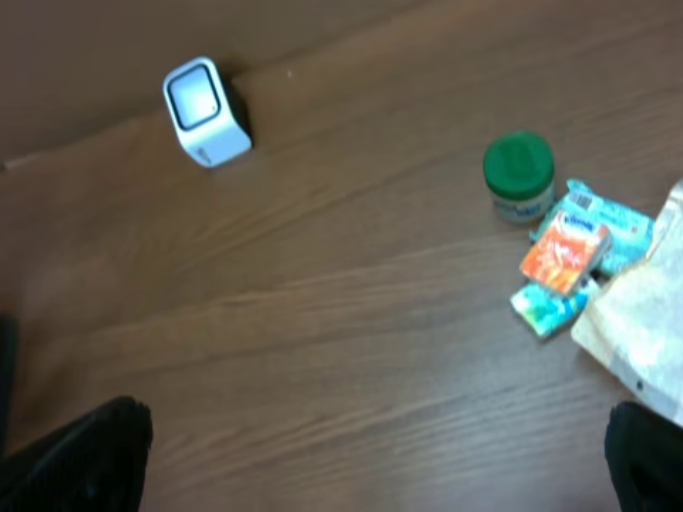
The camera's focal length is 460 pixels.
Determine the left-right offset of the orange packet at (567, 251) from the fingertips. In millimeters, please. 163 millimeters right.
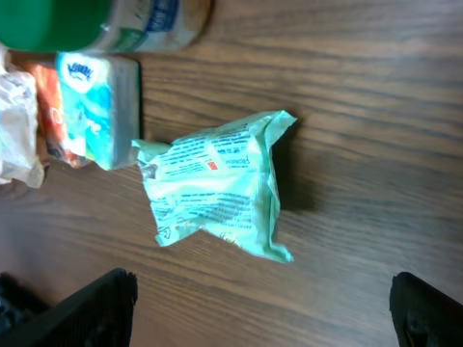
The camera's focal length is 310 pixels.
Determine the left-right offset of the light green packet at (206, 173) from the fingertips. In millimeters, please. 35 millimeters left.
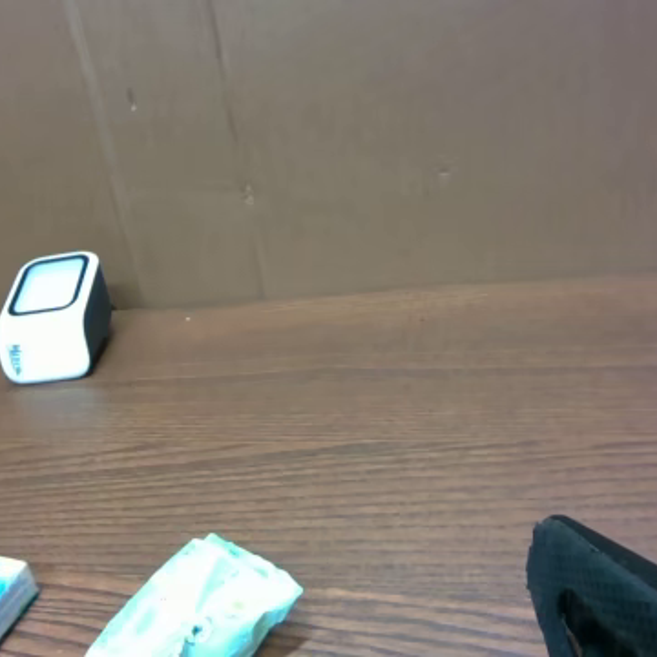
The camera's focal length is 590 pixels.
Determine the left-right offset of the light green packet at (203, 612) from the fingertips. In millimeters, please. 21 millimeters left.
